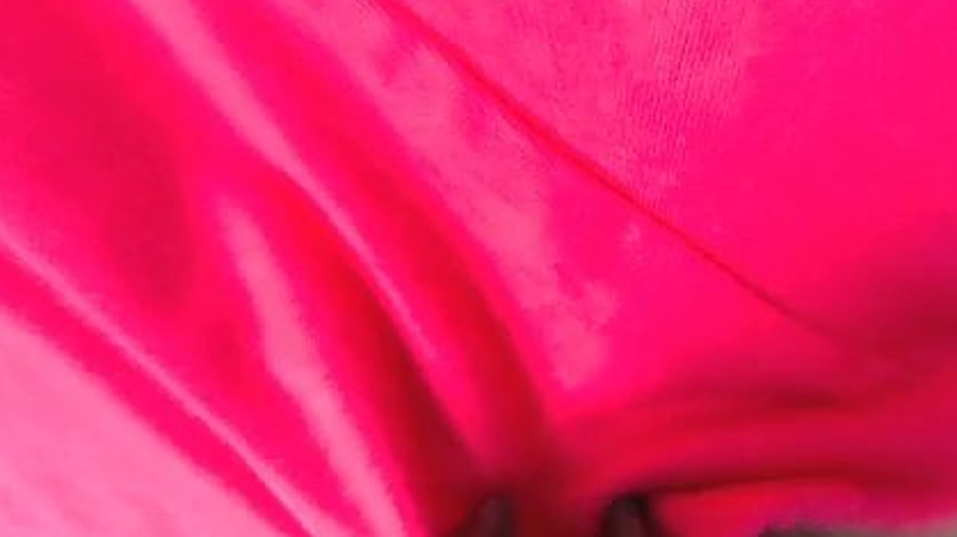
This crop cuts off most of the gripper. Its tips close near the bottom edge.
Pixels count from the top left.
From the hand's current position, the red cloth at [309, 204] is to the left.
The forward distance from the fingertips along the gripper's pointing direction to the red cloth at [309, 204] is 2.5 centimeters.
